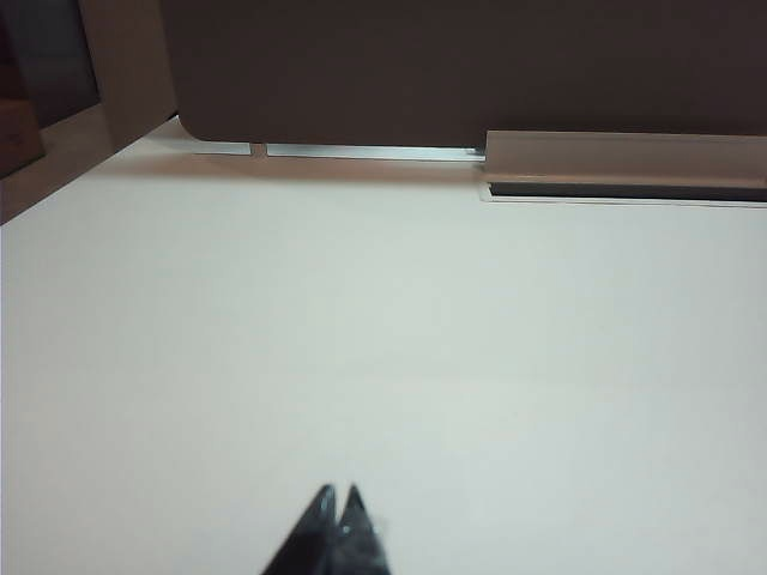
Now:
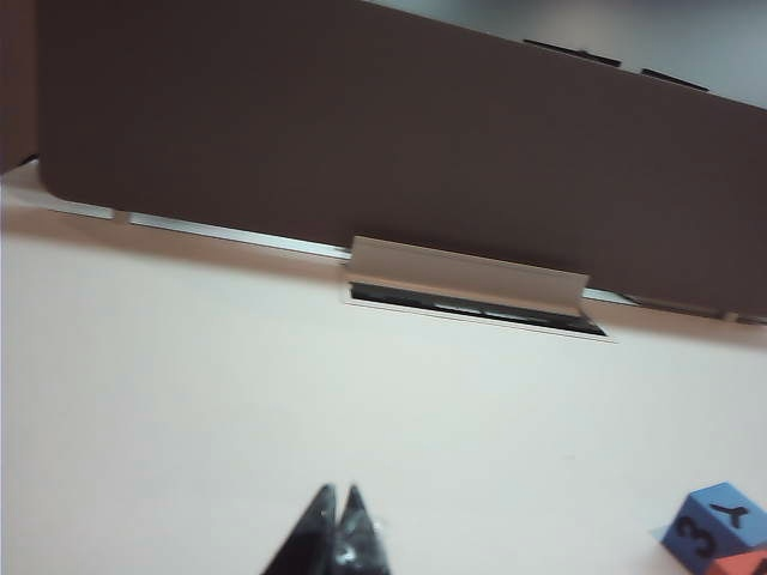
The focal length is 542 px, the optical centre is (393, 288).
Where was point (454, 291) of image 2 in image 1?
[608, 178]
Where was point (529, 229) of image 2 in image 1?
[695, 91]
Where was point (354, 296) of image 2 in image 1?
[494, 194]
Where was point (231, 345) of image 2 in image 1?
[376, 248]
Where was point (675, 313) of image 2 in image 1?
out of view
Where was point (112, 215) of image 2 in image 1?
[250, 149]
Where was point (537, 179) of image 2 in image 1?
[702, 26]
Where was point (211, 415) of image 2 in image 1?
[366, 309]
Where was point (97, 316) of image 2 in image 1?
[250, 235]
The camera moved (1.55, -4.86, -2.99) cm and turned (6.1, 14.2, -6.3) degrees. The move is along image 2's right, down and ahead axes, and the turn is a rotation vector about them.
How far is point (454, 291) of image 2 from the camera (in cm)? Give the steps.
In image 1: (608, 178)
Lens distortion: small
With the camera's turn undone = (608, 178) rotated by (-6.1, -14.2, 6.3) degrees = (469, 257)
Disparity in y = 257 - 291 = -34 px
Pixels from centre = 257 - 288 = -31 px
Depth = (focal length * move down - pixels from centre * move ahead) / disparity = (542 * (-4.86) - (-31) * (-2.99)) / (-34) = (-2634.12 - 92.69) / (-34) = -2726.81 / (-34) = 80.2 cm
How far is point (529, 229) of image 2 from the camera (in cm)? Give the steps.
In image 1: (695, 91)
Lens distortion: small
With the camera's turn undone = (695, 91) rotated by (-6.1, -14.2, 6.3) degrees = (546, 193)
Disparity in y = 193 - 229 = -36 px
Pixels from centre = 193 - 288 = -95 px
Depth = (focal length * move down - pixels from centre * move ahead) / disparity = (542 * (-4.86) - (-95) * (-2.99)) / (-36) = (-2634.12 - 284.05) / (-36) = -2918.17 / (-36) = 81.1 cm
